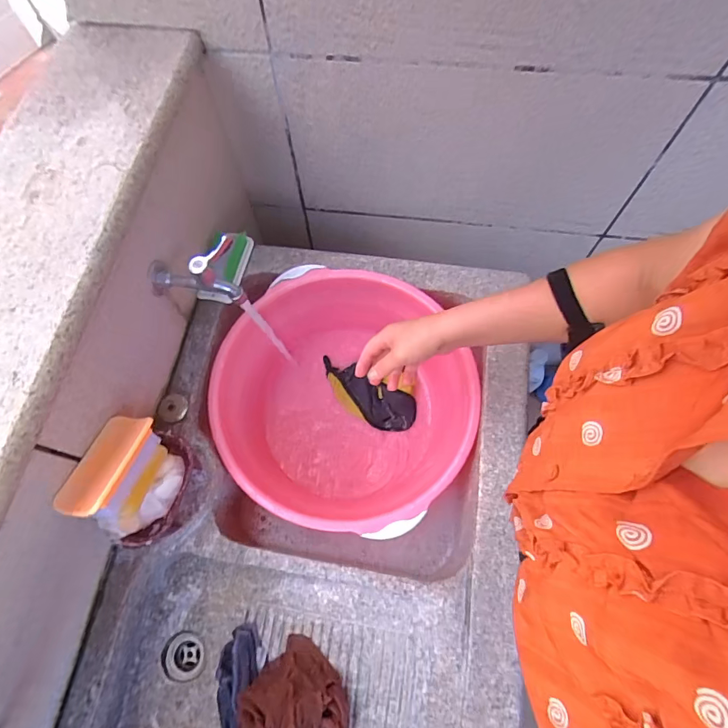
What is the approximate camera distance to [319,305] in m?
0.810

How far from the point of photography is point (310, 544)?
71.3cm

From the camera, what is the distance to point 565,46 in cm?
62.1

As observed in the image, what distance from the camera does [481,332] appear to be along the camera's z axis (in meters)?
0.525

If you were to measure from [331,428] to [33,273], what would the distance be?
0.526 m

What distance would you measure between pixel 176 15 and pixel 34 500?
69.7 cm

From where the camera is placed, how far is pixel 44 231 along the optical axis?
0.496 m

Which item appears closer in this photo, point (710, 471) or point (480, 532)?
point (710, 471)

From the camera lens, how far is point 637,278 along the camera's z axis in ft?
1.439

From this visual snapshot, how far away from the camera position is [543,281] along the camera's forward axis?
497mm

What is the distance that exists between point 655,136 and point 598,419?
653mm

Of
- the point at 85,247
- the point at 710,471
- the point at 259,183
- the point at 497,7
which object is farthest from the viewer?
the point at 259,183

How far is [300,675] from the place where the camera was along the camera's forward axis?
0.517 meters

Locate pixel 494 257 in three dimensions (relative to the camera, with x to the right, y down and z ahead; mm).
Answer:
(294, -232, 984)

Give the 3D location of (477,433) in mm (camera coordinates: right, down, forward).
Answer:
(176, 111, 656)

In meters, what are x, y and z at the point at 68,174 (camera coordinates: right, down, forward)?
(-0.366, -0.232, 0.536)

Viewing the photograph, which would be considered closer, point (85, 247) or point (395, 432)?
point (85, 247)

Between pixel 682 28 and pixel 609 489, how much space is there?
649 millimetres

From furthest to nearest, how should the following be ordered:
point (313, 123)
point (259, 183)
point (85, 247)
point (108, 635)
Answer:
point (259, 183) → point (313, 123) → point (108, 635) → point (85, 247)

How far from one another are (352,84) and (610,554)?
72.4 cm

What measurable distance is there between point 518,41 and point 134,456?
75.5cm

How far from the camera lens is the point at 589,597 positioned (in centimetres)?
23.9
